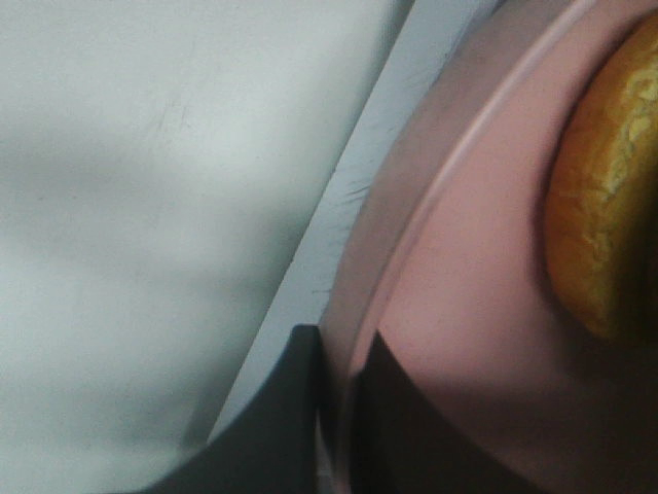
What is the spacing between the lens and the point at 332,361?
10.0 cm

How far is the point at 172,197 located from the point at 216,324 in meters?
0.052

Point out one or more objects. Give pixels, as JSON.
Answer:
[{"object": "plate", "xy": [463, 308]}]

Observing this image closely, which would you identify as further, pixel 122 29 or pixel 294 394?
pixel 122 29

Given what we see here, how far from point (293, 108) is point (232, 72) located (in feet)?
0.081

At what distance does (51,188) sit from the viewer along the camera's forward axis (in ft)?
0.485

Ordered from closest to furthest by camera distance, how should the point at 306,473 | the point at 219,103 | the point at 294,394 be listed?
the point at 306,473, the point at 294,394, the point at 219,103

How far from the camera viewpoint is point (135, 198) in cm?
16.0

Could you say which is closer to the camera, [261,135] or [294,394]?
[294,394]

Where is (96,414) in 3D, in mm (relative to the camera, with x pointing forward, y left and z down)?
(178, 80, 64)

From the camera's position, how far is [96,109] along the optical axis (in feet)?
0.482

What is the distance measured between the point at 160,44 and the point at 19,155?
50 mm

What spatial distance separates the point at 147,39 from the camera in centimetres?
14.8

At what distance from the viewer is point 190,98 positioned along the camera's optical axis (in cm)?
15.9

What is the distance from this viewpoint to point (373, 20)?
0.602 feet

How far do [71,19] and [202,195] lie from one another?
62 millimetres

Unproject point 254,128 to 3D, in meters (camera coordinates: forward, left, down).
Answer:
(0.173, 0.025, -0.033)

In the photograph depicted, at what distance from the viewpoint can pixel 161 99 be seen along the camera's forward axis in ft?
0.509
